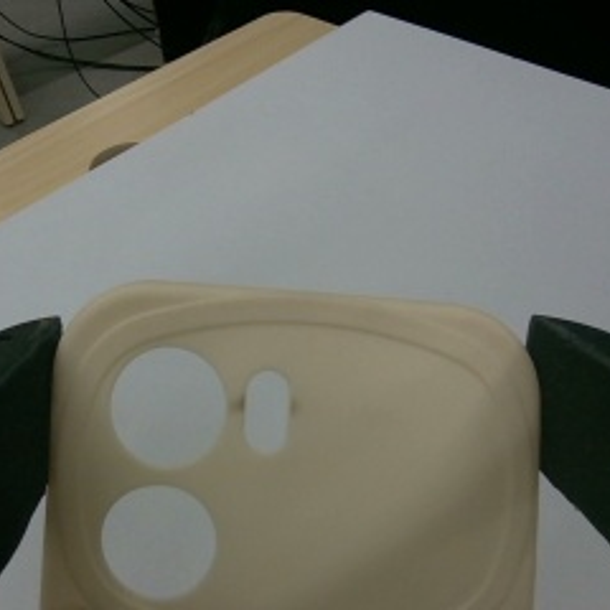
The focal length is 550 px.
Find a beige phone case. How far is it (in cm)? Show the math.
Pixel: (334, 491)
Endpoints: (52, 446), (537, 446)
Apparent span = 537 - 52 = 485 px
True span: about 7.7 cm
Distance from the camera = focal length * true span / apparent span = 550 * 7.7 / 485 = 8.7 cm
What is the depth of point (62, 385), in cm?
8.8
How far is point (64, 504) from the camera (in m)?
0.089
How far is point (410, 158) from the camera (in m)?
0.326
